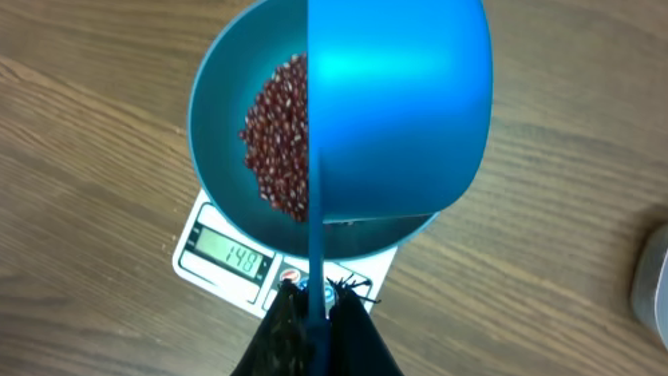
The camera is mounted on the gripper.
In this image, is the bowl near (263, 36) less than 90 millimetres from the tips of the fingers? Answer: no
